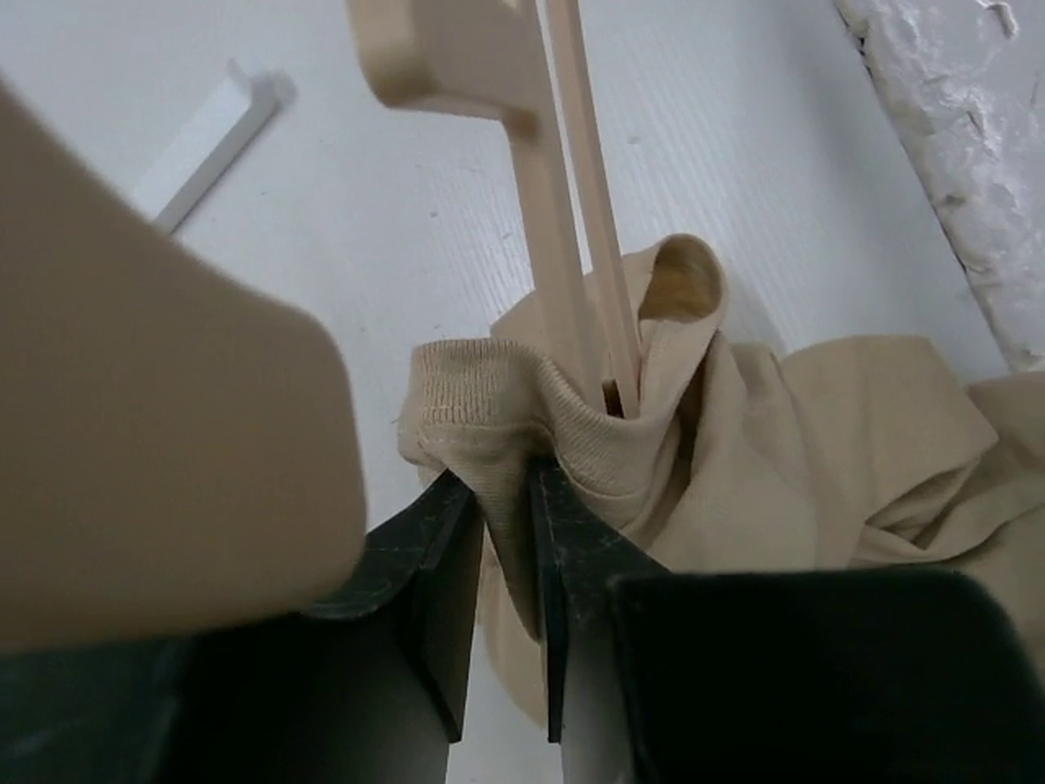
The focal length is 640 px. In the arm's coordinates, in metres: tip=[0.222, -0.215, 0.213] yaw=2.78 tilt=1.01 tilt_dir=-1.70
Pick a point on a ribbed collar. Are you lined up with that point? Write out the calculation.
Ribbed collar: pixel (539, 409)
Where the gripper would land if lowered straight down: (648, 460)
Offset right in the image ≈ 0.014 m (measured parallel to the ground, though from here the point appears left of the landing spot)
Offset up in the image ≈ 0.013 m
Image right, in the arm's axes = (cos(yaw), sin(yaw)) = (cos(2.78), sin(2.78)) = (-0.935, 0.354)
Image up, in the arm's axes = (-sin(yaw), cos(yaw)) = (-0.354, -0.935)
Move = offset right · image right + offset up · image up = 0.014 · (-0.935, 0.354) + 0.013 · (-0.354, -0.935) = (-0.018, -0.007) m
Target = tip + move = (0.222, -0.215) + (-0.018, -0.007) = (0.204, -0.222) m
Length of the move = √((-0.018)² + (-0.007)²) = 0.019 m
Lined up (within 0.02 m)? 0.019 < 0.02, so yes
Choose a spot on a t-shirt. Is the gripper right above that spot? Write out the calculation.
T-shirt: pixel (817, 441)
Where the gripper would land if lowered straight down: (648, 460)
Offset right in the image ≈ 0.079 m
Offset up in the image ≈ 0.009 m
Image right, in the arm's axes = (cos(yaw), sin(yaw)) = (cos(2.78), sin(2.78)) = (-0.935, 0.354)
Image up, in the arm's axes = (-sin(yaw), cos(yaw)) = (-0.354, -0.935)
Move = offset right · image right + offset up · image up = 0.079 · (-0.935, 0.354) + 0.009 · (-0.354, -0.935) = (-0.077, 0.020) m
Target = tip + move = (0.222, -0.215) + (-0.077, 0.020) = (0.145, -0.195) m
Length of the move = √((-0.077)² + 0.020²) = 0.080 m
Lined up (within 0.02 m)? 0.080 ≥ 0.02, so no
